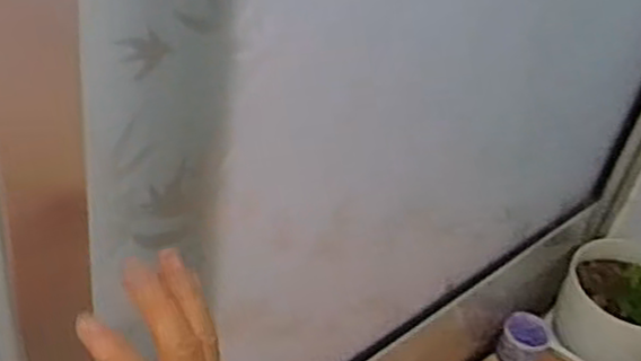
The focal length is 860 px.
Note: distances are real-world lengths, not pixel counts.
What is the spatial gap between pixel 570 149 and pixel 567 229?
0.098 metres

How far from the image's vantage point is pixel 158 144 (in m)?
0.432

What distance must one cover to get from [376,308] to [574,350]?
38.3 cm

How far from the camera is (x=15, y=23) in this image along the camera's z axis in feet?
1.066

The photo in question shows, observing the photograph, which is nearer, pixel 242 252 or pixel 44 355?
pixel 44 355

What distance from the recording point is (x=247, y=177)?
514 mm

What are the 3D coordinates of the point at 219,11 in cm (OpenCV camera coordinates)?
(-4.9, -8.2, 41.0)

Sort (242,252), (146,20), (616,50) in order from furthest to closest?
1. (616,50)
2. (242,252)
3. (146,20)

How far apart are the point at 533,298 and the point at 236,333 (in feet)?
1.925

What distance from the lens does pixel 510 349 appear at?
1052 mm

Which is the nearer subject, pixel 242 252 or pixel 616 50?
pixel 242 252

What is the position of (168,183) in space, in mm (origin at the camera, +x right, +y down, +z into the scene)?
(-82, 2, 453)

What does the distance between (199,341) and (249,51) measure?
0.494ft

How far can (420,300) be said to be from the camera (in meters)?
0.834

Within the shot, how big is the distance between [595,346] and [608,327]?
0.106 ft

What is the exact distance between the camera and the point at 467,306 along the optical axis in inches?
41.14

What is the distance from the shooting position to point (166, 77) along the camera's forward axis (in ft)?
1.343

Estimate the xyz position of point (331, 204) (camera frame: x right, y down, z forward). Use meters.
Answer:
(0.006, 0.017, 0.596)

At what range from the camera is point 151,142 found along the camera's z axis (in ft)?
1.400

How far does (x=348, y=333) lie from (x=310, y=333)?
0.056 m

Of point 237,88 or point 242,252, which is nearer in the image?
point 237,88

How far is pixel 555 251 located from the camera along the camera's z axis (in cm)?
107.9

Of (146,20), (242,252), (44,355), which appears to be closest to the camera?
(146,20)
